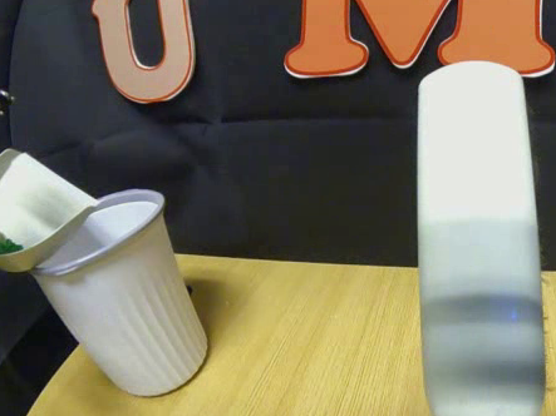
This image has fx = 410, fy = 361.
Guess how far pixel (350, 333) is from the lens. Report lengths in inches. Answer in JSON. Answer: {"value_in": 18.5}
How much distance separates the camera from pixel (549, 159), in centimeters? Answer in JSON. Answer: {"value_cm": 42.7}
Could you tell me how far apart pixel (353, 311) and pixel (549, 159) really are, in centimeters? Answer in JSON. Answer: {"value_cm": 35.1}
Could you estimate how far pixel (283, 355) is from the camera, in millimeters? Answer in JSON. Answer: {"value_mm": 462}
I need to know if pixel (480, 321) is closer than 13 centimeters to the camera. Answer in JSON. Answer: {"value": true}
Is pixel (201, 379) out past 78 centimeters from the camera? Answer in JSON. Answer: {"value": false}
